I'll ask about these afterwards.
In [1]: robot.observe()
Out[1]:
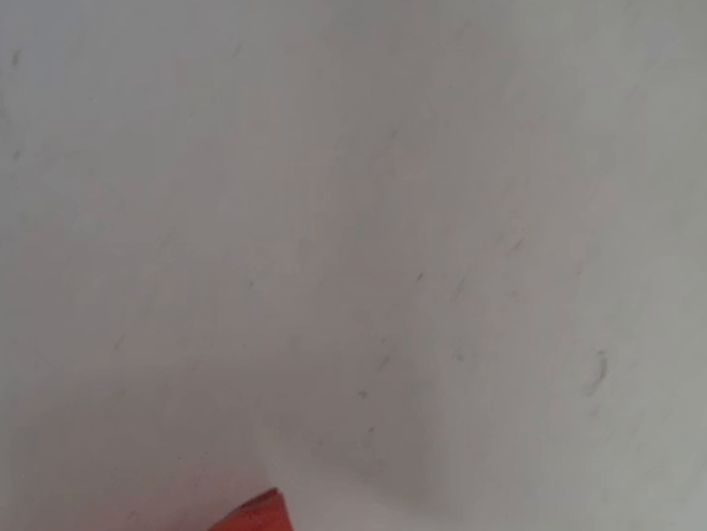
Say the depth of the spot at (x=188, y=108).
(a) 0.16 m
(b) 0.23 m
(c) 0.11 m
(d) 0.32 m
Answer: (c) 0.11 m
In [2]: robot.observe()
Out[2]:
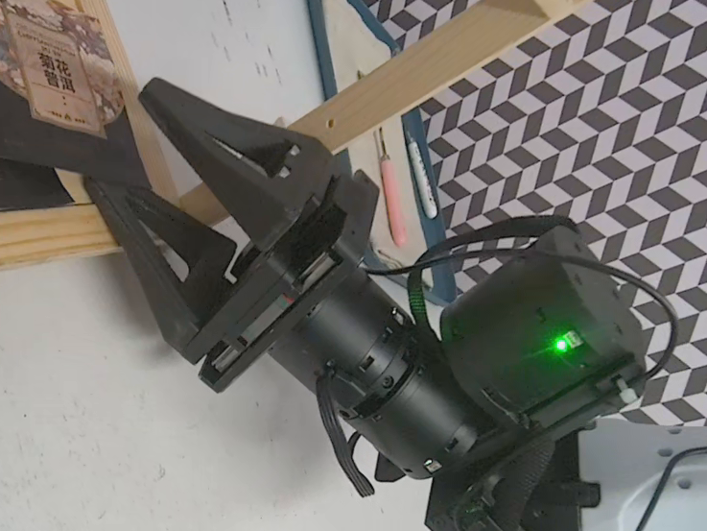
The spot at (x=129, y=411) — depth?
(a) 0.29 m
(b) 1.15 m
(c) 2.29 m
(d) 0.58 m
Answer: (a) 0.29 m
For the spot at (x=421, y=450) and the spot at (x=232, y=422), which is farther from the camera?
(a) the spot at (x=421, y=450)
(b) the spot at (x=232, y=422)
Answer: (b) the spot at (x=232, y=422)
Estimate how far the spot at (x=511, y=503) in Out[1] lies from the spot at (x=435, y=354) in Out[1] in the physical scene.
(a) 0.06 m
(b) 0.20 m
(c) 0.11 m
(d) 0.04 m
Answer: (d) 0.04 m
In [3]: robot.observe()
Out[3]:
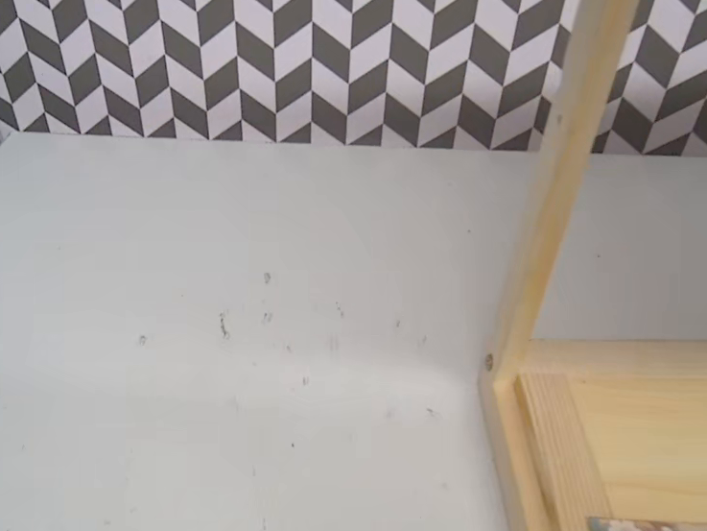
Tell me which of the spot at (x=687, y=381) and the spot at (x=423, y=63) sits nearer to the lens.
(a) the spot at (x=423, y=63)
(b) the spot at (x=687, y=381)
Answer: (b) the spot at (x=687, y=381)
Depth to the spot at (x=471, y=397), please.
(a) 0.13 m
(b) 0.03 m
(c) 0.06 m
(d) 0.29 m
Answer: (d) 0.29 m
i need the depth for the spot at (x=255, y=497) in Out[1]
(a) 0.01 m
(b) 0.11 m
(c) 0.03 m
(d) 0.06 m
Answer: (b) 0.11 m
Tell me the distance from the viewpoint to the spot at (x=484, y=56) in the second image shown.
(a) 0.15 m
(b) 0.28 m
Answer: (b) 0.28 m
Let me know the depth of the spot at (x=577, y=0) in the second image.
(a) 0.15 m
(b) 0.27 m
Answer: (b) 0.27 m
